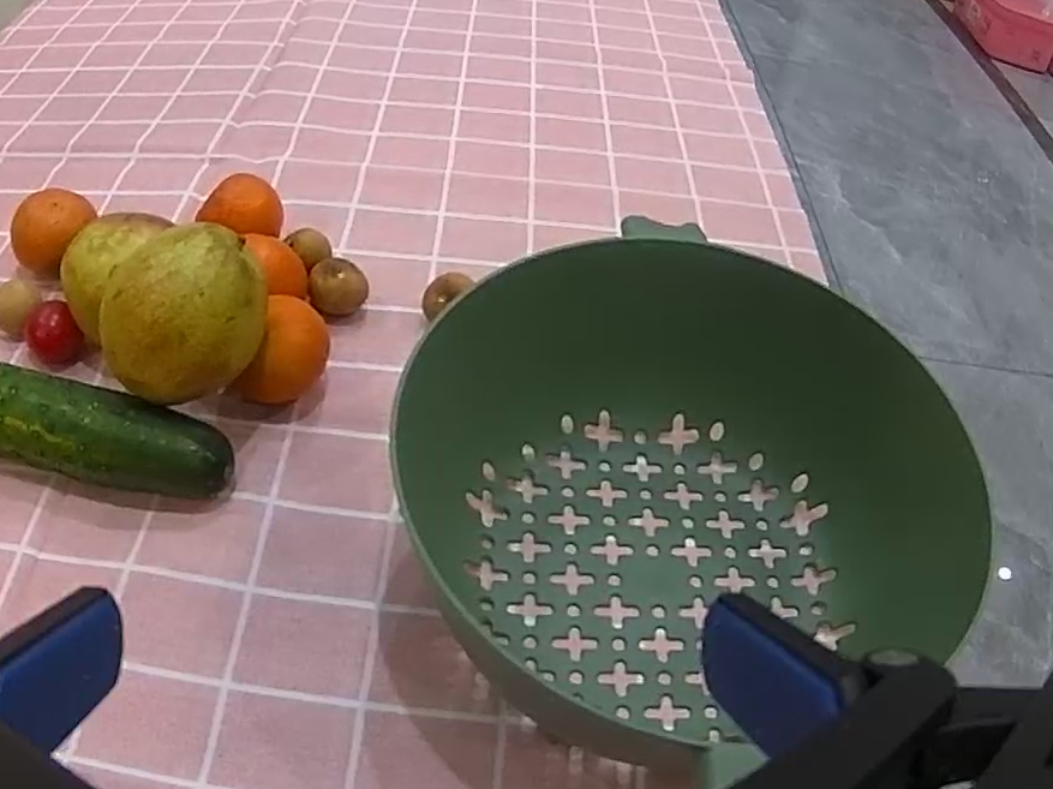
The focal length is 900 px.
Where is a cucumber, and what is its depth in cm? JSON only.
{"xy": [82, 430], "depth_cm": 32.4}
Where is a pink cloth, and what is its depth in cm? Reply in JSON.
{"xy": [470, 67], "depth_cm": 58.7}
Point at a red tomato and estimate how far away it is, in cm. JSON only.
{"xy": [55, 339], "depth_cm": 38.1}
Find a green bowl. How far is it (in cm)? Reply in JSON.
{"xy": [642, 425], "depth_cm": 36.2}
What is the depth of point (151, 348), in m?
0.309
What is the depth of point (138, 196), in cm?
48.0
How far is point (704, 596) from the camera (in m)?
0.314
